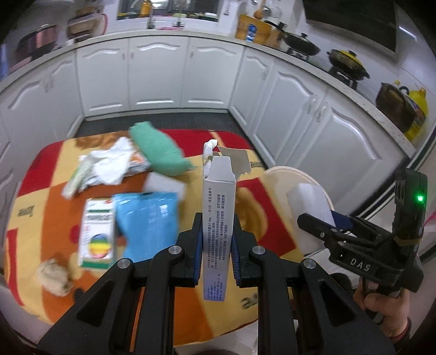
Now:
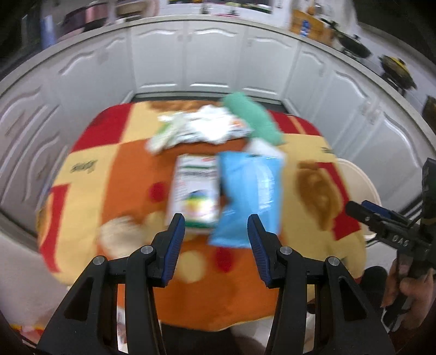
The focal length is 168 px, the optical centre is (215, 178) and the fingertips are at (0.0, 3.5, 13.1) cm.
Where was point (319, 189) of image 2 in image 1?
[239, 211]
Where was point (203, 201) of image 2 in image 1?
[102, 244]
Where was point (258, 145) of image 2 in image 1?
[153, 181]
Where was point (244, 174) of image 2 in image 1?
[136, 215]
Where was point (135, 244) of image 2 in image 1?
[62, 283]
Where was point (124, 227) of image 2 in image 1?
[51, 269]
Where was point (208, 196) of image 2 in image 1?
[106, 239]
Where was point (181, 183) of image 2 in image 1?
[86, 228]
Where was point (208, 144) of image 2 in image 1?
[109, 185]
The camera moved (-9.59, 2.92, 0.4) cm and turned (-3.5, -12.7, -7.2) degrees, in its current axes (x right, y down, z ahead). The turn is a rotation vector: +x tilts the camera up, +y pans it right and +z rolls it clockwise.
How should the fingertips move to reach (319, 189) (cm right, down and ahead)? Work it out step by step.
Match in image 1: (239, 211)
Lens distortion: too large to triangulate
Estimated depth ≈ 25.5 cm
Right of the camera ≈ 18.4 cm
Down from the camera ≈ 1.8 cm
From the fingertips = (right, down, depth) - fingertips = (18.4, 1.8, 25.5) - (0.0, 3.5, 13.1) = (18.4, -1.7, 12.4) cm
Between the fingers? no
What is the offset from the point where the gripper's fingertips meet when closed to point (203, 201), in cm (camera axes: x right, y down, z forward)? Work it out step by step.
Match in image 1: (102, 244)
Lens distortion: too large to triangulate
Estimated depth ≈ 19.0 cm
Right of the camera = (x - centre x) * depth / focal length = (203 - 215) * 19.0 / 168 = -1.4 cm
Down from the camera = (y - centre y) * depth / focal length = (201 - 178) * 19.0 / 168 = 2.6 cm
From the fingertips = (right, down, depth) - fingertips = (-1.4, 2.6, 19.0) - (0.0, 3.5, 13.1) = (-1.4, -0.9, 5.9) cm
Between the fingers? no
